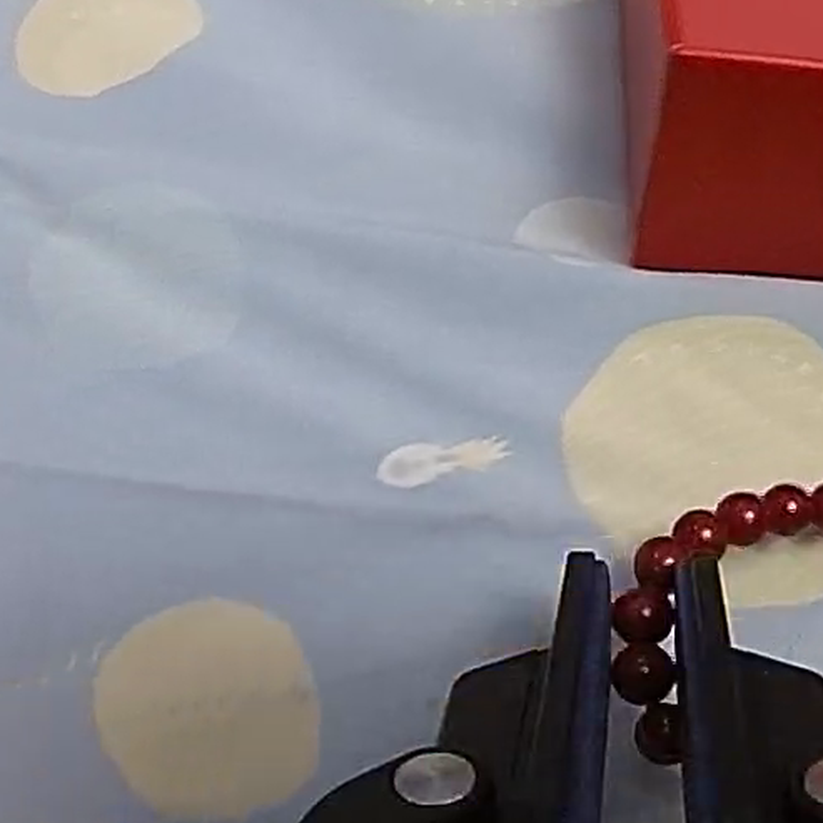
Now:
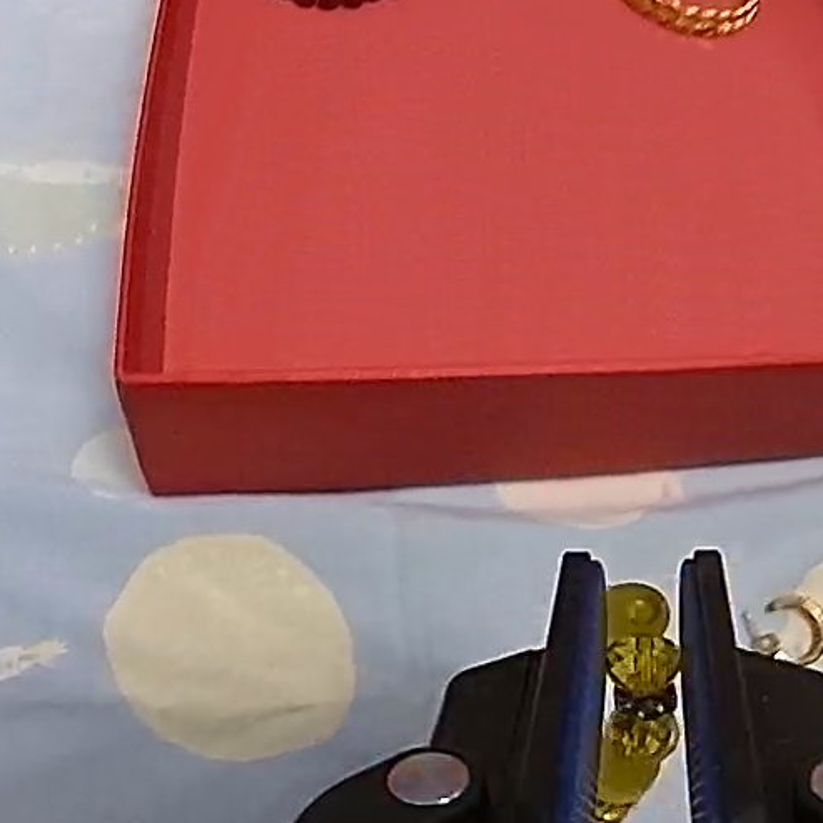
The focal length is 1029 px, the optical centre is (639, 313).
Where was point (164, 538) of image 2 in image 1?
[651, 317]
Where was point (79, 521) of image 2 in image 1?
[533, 292]
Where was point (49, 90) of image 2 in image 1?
out of view
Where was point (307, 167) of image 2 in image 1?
out of view
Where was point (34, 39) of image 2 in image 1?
out of view
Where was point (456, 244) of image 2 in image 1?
out of view
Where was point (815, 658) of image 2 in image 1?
out of view
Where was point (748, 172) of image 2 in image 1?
out of view
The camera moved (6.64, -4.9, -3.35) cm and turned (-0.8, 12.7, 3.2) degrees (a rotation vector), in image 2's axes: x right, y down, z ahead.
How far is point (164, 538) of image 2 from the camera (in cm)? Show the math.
Same point in image 1: (651, 317)
Lens distortion: too large to triangulate
Depth ≈ 20.2 cm
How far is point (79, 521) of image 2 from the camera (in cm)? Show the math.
Same point in image 1: (533, 292)
Lens distortion: too large to triangulate
Depth ≈ 19.8 cm
